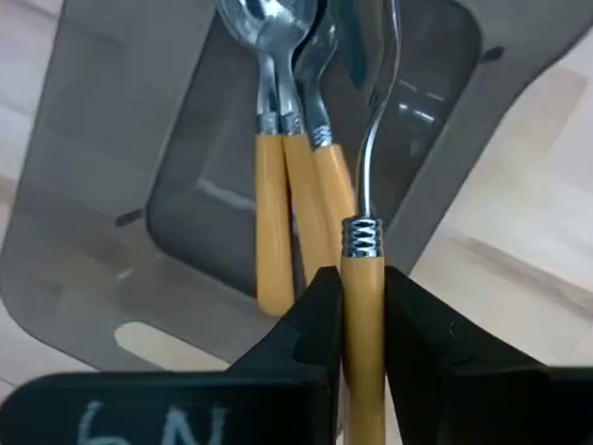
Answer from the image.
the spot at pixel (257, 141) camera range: 19.4 centimeters
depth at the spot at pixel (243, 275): 23.3 centimeters
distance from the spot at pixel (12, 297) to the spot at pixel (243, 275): 15.5 centimeters
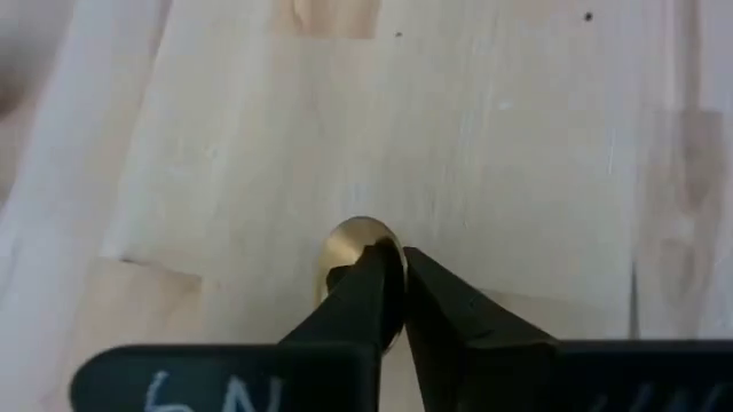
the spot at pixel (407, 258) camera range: 10.0 centimeters
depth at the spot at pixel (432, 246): 10.2 centimeters
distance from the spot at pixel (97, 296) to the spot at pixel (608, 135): 15.6 centimeters
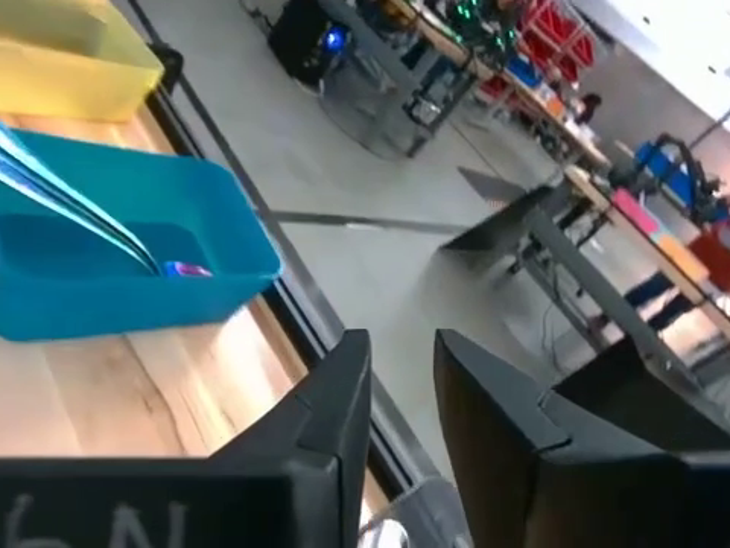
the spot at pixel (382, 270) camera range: 238.6 centimeters
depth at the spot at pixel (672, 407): 198.9 centimeters
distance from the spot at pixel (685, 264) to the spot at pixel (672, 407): 79.3 centimeters
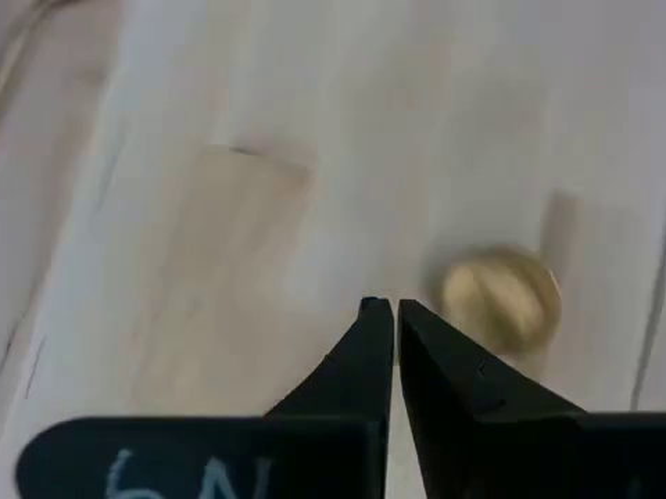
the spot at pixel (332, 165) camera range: 17.1 centimeters
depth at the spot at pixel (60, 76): 18.3 centimeters
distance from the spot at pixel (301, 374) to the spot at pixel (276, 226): 5.6 centimeters
